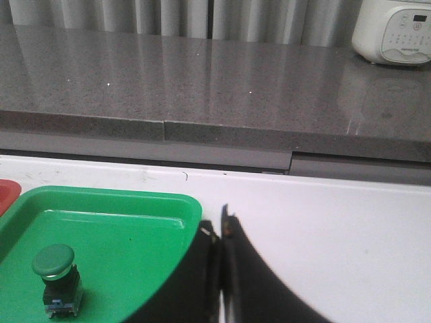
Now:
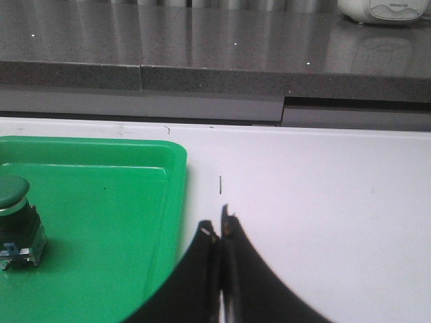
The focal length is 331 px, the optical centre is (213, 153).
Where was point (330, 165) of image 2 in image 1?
[331, 221]
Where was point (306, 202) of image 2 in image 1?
[305, 260]
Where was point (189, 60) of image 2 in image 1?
[207, 115]
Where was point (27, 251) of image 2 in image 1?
[70, 305]
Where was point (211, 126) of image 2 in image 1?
[225, 173]
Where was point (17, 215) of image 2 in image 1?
[64, 279]
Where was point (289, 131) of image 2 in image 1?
[296, 181]
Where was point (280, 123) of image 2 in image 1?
[288, 171]
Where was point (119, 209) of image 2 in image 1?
[142, 262]
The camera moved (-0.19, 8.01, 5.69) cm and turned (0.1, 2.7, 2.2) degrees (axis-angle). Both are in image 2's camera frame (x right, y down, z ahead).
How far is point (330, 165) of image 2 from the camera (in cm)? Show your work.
Match in image 1: (331, 221)
Lens distortion: small
Corrected for the turn = (331, 221) rotated by (-0.1, -2.7, -2.2) degrees = (316, 216)
Disparity in y = 216 − 165 = 51 px
Pixels from centre = 216 − 153 = 63 px
Depth = (focal length × move down − pixels from centre × move ahead) / disparity = (331 × 8.01 − 63 × 5.69) / 51 = (2651.31 − 358.47) / 51 = 2292.84 / 51 = 45.0 cm
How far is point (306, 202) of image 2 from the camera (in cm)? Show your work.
Match in image 1: (305, 260)
Lens distortion: small
Corrected for the turn = (305, 260) rotated by (-0.1, -2.7, -2.2) degrees = (292, 256)
Disparity in y = 256 − 202 = 54 px
Pixels from centre = 256 − 153 = 103 px
Depth = (focal length × move down − pixels from centre × move ahead) / disparity = (331 × 8.01 − 103 × 5.69) / 54 = (2651.31 − 586.07) / 54 = 2065.24 / 54 = 38.2 cm
